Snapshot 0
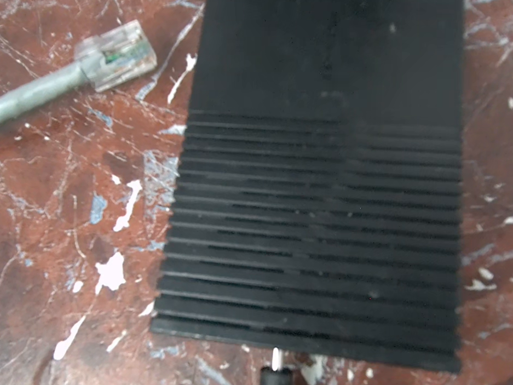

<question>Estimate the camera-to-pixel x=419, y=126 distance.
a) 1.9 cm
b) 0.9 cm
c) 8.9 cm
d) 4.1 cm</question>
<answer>c) 8.9 cm</answer>
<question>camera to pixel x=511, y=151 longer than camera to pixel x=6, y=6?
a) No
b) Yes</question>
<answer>a) No</answer>
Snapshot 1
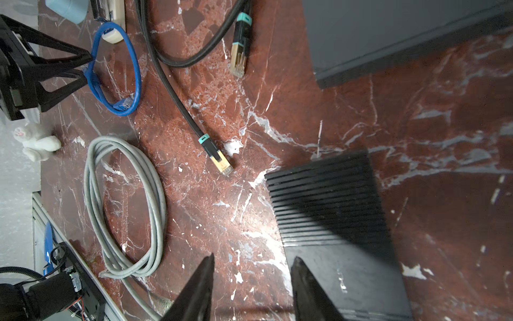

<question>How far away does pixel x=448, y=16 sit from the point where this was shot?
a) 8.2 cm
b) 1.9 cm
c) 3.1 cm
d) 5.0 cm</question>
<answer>a) 8.2 cm</answer>
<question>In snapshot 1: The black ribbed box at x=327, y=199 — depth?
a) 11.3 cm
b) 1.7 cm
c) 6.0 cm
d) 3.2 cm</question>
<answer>a) 11.3 cm</answer>
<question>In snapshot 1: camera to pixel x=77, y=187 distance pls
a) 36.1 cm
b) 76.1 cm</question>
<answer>a) 36.1 cm</answer>
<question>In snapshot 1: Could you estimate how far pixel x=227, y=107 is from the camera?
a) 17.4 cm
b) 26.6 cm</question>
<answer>a) 17.4 cm</answer>
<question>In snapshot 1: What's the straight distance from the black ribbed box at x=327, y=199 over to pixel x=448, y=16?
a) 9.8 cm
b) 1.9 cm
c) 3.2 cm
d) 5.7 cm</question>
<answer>a) 9.8 cm</answer>
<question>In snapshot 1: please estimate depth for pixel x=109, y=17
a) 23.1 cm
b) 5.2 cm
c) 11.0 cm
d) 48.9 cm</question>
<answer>a) 23.1 cm</answer>
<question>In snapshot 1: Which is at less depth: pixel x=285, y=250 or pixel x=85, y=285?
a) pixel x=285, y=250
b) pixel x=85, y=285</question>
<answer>a) pixel x=285, y=250</answer>
